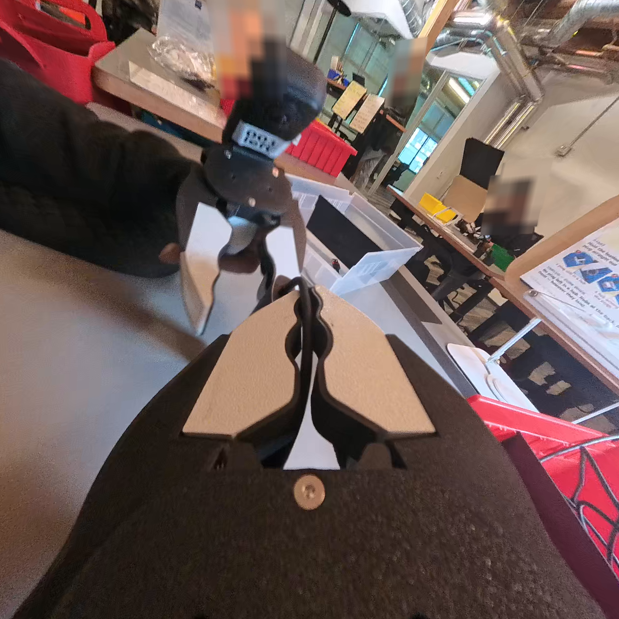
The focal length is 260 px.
Camera distance of point <447, 42>? Roughly is fine. Reply in plain English.
=> The depth of point <447, 42> is 13 ft.
the depth at point <465, 70>? Roughly is fine. Reply in plain English.
=> The distance between the lens and point <465, 70> is 14 ft.
Please estimate how far point <103, 0> lies from point <465, 70>. Roughly is fine. Reply in plain English.
=> A straight line from point <103, 0> to point <465, 70> would be 16 ft long.
